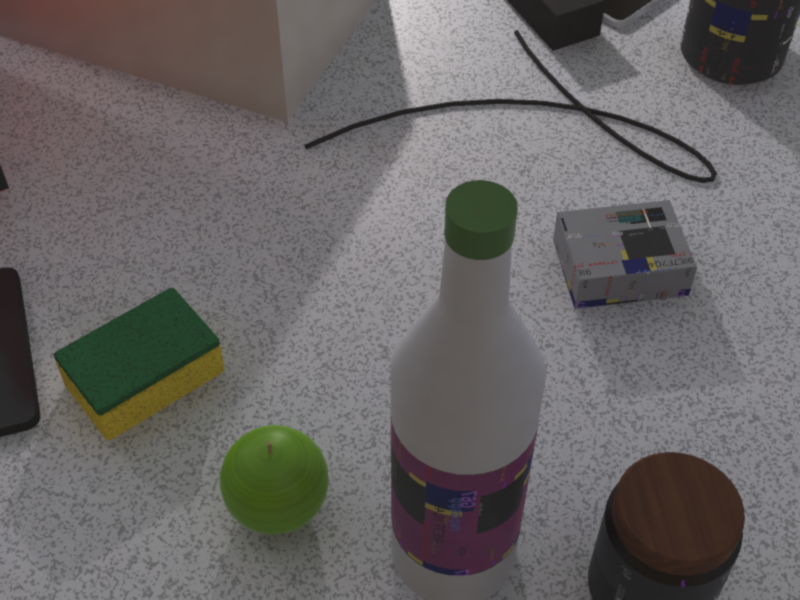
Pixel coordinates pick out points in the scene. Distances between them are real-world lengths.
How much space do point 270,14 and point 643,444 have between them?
41.6cm

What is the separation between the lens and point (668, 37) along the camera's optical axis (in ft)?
3.395

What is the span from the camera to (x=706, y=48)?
3.201ft

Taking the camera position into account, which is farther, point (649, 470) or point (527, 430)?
point (649, 470)

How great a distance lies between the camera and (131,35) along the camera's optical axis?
0.964 m

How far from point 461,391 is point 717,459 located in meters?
0.288

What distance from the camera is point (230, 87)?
96.1 centimetres

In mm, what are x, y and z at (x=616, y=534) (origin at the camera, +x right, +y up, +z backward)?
(116, -126, -636)

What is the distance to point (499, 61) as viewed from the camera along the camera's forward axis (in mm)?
1013

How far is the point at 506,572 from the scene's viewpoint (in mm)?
696

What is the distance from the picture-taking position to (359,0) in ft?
3.376

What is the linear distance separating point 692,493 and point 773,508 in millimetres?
135

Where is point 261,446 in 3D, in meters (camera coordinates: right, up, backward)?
(-0.082, -0.086, -0.697)

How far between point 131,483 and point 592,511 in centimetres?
29.1

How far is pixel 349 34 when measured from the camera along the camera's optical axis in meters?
1.032

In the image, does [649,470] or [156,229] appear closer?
[649,470]

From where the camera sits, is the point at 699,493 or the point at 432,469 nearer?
the point at 432,469
